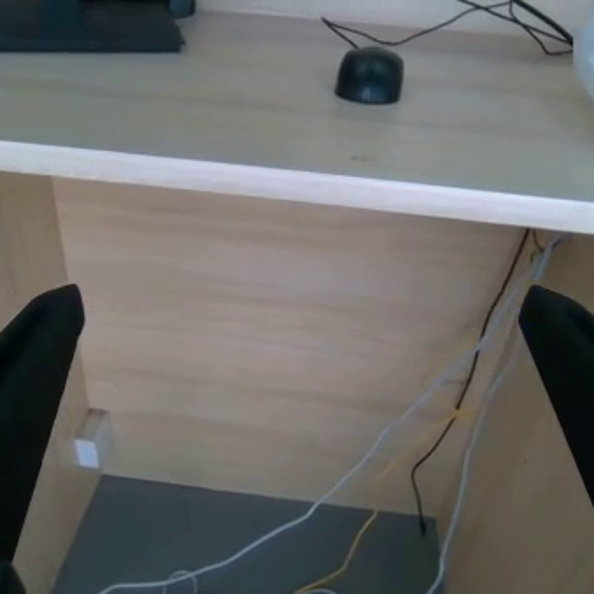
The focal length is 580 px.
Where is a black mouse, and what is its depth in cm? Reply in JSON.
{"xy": [372, 69], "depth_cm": 42.1}
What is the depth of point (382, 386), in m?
0.985
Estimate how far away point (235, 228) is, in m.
0.844
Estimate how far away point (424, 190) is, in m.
0.317
